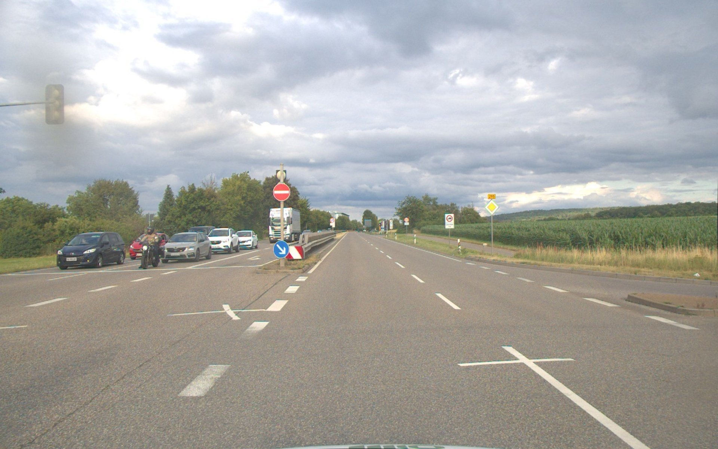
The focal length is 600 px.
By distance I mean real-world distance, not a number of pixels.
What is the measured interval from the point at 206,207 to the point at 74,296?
56.0m

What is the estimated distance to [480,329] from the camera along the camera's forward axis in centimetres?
958

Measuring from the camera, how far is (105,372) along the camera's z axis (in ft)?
21.7

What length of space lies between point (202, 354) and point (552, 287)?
476 inches

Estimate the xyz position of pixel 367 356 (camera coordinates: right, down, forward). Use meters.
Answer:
(0.04, 1.61, 7.53)

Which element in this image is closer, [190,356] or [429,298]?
[190,356]

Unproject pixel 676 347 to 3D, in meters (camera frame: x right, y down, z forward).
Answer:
(4.34, 1.67, 8.42)

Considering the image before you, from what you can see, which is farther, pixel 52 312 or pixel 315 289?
pixel 315 289

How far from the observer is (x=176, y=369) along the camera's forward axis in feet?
22.0

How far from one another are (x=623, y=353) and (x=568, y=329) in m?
1.77

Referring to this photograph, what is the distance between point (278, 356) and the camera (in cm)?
751

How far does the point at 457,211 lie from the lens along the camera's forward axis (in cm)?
5454

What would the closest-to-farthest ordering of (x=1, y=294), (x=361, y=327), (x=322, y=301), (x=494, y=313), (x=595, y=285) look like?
1. (x=361, y=327)
2. (x=494, y=313)
3. (x=322, y=301)
4. (x=1, y=294)
5. (x=595, y=285)

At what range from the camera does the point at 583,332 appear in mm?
9407

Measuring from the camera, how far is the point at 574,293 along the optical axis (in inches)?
616

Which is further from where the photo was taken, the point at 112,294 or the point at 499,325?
the point at 112,294

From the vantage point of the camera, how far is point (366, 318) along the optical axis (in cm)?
1061

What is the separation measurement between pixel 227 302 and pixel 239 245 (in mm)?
30063

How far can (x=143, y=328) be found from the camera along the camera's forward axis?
31.6 ft

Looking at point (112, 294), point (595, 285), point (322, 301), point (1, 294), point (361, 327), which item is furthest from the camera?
point (595, 285)

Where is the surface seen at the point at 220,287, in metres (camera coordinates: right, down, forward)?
(-3.91, 1.71, 16.34)

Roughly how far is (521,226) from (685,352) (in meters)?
49.6

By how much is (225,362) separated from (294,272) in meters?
13.3
